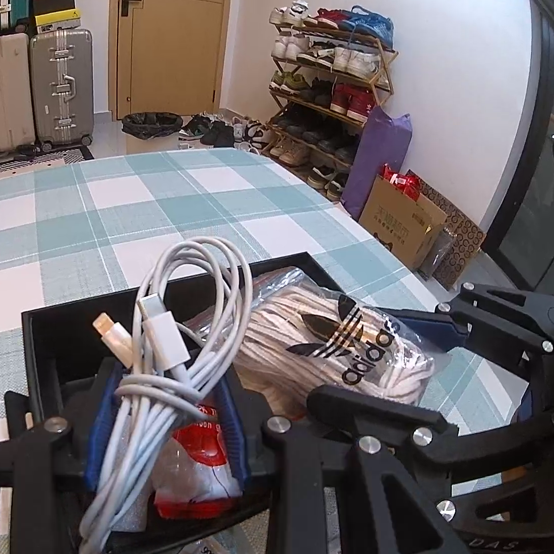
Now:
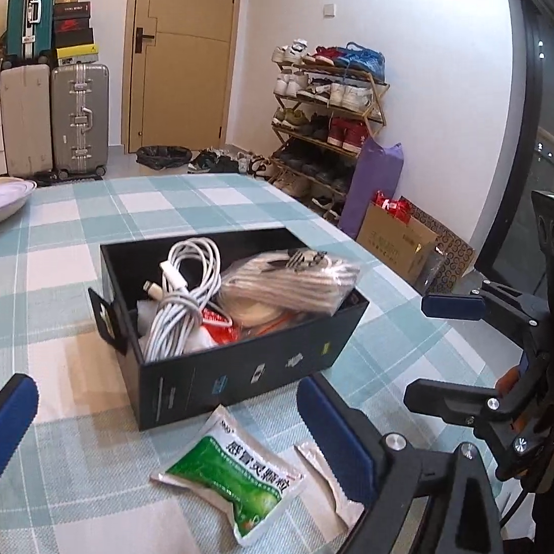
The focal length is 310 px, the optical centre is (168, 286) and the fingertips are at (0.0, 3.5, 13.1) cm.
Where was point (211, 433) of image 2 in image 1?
out of view
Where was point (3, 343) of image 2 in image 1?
out of view
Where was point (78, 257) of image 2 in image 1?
[27, 284]
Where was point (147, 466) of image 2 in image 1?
out of view
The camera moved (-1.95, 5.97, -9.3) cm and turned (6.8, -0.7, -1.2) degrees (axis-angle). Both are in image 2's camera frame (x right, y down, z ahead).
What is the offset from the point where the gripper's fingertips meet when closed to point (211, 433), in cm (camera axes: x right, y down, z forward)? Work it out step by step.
Match in image 1: out of view, so can't triangulate
Estimated depth ≈ 18.4 cm
Right of the camera ≈ 2.8 cm
Down from the camera ≈ 9.6 cm
From the fingertips = (right, down, depth) - fingertips = (2.8, 9.6, 18.4) - (0.0, 3.5, 13.1) = (2.8, 6.1, 5.3) cm
Is that point where the fingertips would close? no
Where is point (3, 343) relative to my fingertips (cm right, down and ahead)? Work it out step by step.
Match in image 1: out of view, so can't triangulate
Estimated depth ≈ 23.8 cm
Right of the camera ≈ -14.3 cm
Down from the camera ≈ 5.0 cm
From the fingertips = (right, down, depth) - fingertips = (-14.3, 5.0, 23.8) - (0.0, 3.5, 13.1) = (-14.3, 1.5, 10.7) cm
Is that point where the fingertips would close? no
